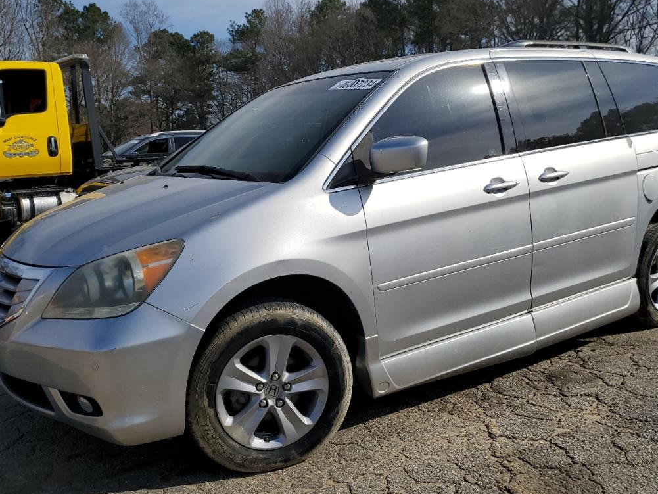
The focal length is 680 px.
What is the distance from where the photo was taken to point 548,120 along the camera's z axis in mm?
3851

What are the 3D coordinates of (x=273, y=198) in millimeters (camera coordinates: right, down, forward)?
(-237, -209, 2915)

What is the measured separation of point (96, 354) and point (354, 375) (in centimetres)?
123

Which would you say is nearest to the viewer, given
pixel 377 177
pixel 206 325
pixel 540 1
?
pixel 206 325

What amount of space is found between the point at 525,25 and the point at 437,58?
124ft

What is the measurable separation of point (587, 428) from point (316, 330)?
55.7 inches

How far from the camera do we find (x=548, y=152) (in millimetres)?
3762

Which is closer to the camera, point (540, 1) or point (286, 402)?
point (286, 402)

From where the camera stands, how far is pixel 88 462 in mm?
3128

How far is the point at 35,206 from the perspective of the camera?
862 centimetres

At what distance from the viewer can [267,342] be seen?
2819 mm

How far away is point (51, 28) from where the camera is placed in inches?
1636

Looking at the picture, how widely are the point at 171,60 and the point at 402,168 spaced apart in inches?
1949

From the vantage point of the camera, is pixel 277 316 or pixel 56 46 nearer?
pixel 277 316

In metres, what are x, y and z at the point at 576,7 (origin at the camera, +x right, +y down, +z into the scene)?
(13.82, -13.37, 37.83)

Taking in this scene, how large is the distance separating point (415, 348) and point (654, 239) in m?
2.10

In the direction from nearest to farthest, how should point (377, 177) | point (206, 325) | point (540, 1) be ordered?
point (206, 325)
point (377, 177)
point (540, 1)

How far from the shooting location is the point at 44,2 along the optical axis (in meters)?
41.7

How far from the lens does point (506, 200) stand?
3.50 metres

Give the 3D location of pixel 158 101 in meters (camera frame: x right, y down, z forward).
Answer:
(-12.15, -10.33, 48.40)

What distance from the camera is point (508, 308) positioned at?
3537 millimetres

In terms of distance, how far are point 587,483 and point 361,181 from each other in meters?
1.59

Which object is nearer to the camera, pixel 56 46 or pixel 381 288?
pixel 381 288
